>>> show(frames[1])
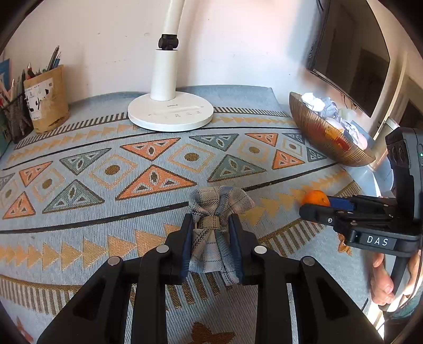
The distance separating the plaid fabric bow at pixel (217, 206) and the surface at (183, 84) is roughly 331 millimetres.
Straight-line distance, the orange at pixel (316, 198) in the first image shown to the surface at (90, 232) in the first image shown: 234 millimetres.
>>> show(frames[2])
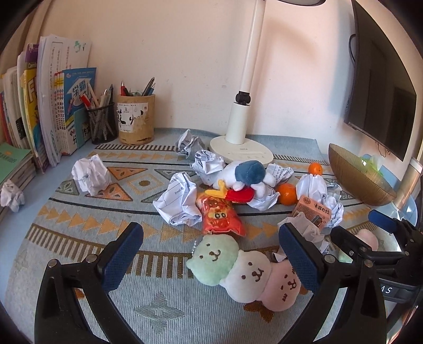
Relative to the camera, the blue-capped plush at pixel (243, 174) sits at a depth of 194 millimetres.
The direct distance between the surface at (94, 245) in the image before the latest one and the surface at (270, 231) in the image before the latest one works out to 167 millimetres.
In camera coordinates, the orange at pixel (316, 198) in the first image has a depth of 155 millimetres.
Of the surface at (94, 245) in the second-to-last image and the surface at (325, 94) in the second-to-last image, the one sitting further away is the surface at (325, 94) in the second-to-last image.
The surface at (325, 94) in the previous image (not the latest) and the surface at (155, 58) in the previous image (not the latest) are 700 millimetres apart.
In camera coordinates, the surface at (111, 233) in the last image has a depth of 161 millimetres.
